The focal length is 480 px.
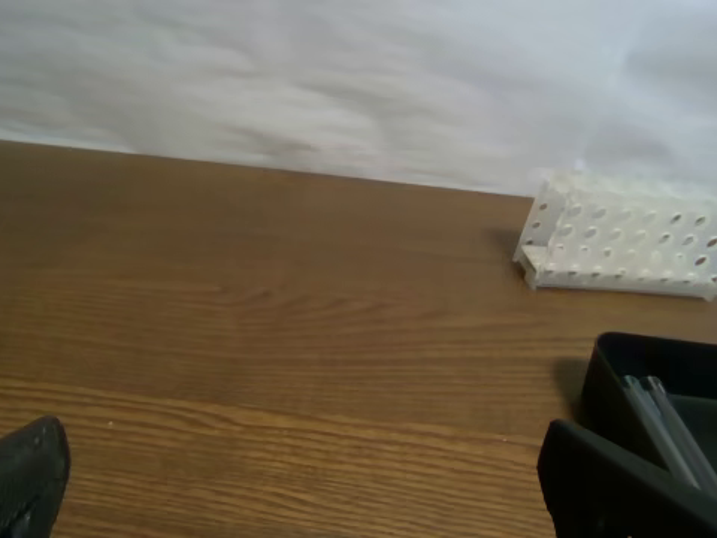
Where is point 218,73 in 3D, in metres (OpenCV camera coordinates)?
(-0.162, -0.225, 0.542)

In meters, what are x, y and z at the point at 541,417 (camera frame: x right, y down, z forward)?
(0.118, 0.097, 0.330)

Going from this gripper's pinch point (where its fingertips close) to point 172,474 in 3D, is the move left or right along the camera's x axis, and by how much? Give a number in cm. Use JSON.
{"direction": "left", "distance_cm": 8.9}

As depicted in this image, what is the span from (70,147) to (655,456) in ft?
2.15

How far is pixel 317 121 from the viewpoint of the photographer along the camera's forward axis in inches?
22.80

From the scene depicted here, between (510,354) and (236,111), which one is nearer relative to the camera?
(510,354)

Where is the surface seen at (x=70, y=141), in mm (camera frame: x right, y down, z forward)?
(-367, -164, 578)

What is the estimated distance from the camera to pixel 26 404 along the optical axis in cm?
26.7

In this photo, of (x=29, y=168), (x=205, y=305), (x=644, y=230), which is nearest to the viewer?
(x=205, y=305)

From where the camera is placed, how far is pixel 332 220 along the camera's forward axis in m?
0.52

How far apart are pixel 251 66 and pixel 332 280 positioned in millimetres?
284

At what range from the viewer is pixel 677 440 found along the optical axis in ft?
1.05

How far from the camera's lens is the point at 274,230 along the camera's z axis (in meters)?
0.48

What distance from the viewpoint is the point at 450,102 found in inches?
22.71

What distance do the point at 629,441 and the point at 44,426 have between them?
0.30m

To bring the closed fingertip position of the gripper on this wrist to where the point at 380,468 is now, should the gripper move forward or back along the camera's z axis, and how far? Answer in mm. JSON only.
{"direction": "forward", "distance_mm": 180}

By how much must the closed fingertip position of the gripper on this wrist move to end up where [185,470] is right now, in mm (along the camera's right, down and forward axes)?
(-83, 74, 157)

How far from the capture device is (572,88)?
57.4cm

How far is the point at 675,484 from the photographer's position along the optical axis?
77 millimetres

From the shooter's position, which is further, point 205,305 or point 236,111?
point 236,111

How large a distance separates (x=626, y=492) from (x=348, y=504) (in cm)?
20.5

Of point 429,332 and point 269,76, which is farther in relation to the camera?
point 269,76

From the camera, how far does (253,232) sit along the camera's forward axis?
471mm

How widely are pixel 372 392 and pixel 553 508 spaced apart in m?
0.23

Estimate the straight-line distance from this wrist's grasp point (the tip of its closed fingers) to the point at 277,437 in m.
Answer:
0.20

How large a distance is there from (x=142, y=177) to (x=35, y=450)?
1.690 ft

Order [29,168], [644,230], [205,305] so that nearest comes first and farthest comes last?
[205,305], [644,230], [29,168]
